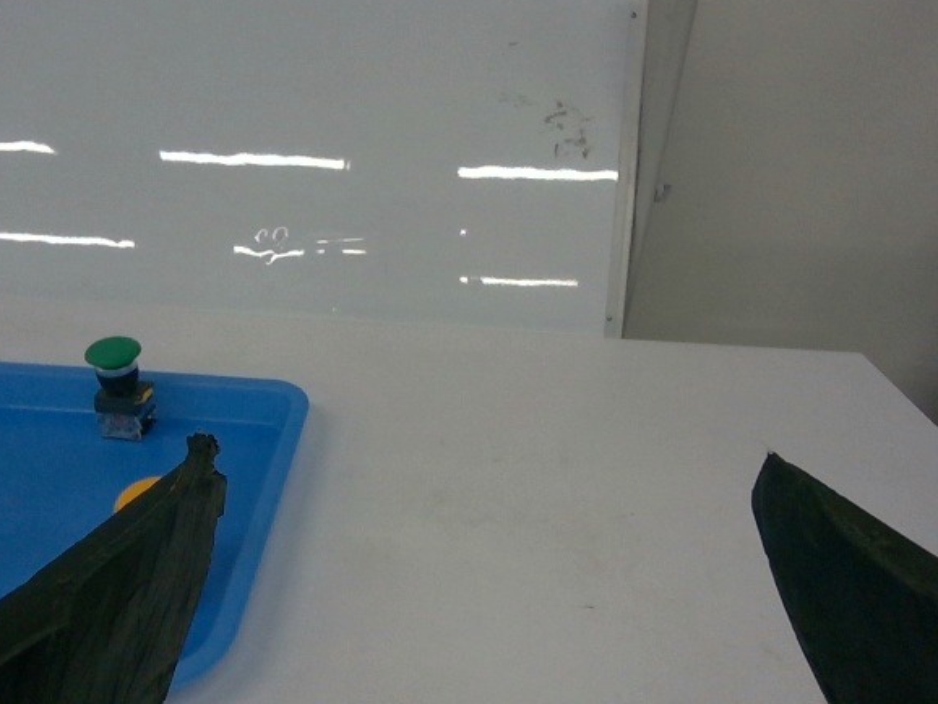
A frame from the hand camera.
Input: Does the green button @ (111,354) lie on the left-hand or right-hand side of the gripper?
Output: left
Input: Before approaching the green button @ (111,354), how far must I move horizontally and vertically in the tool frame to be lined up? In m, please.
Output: 0.242 meters to the left; 0.180 meters down
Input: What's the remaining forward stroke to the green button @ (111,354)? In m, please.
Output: around 0.317 meters
